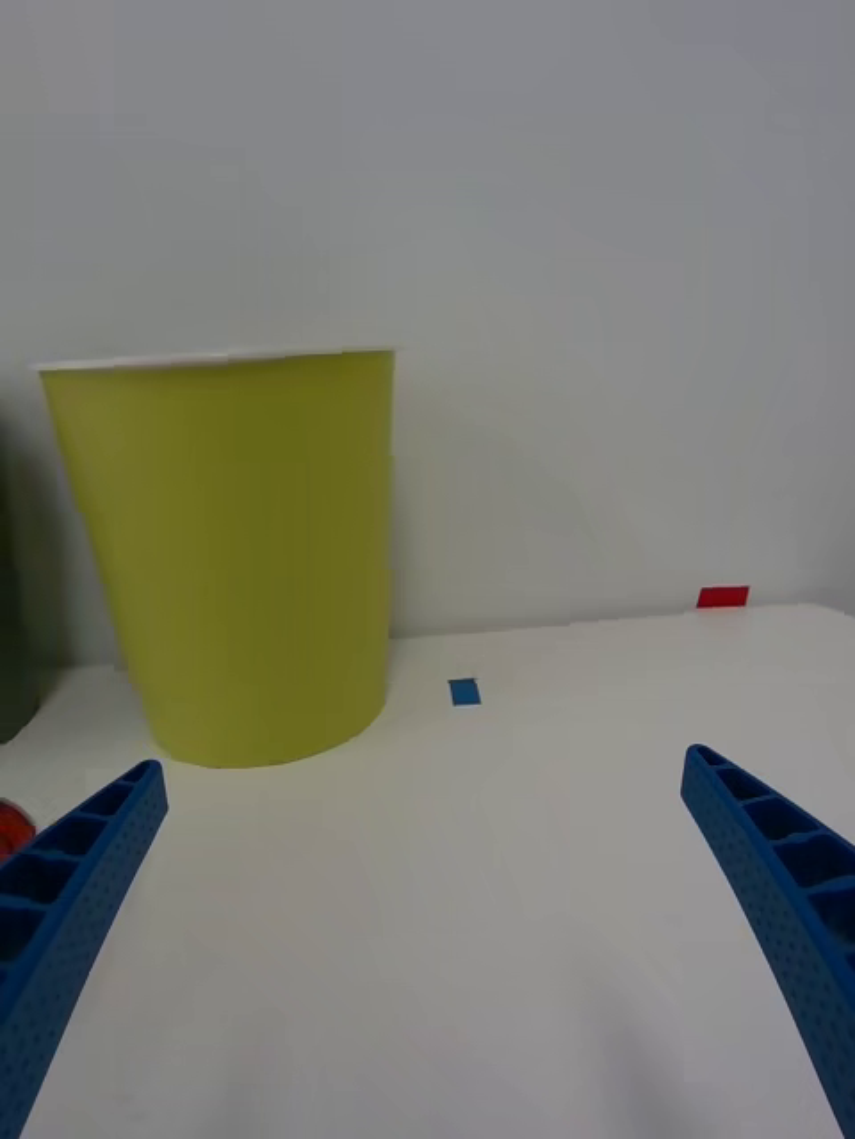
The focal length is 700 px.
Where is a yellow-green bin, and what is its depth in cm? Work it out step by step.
Position in the image: (241, 552)
Endpoints: (100, 567), (387, 554)
Apparent size = sqrt((387 - 100)^2 + (567 - 554)^2) = 287 px
Physical size ≈ 16.3 cm
Depth = focal length * physical size / apparent size = 700 * 16.3 / 287 = 39.8 cm
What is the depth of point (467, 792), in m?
0.375
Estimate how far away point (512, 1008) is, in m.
0.250
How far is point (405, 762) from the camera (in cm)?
40.4
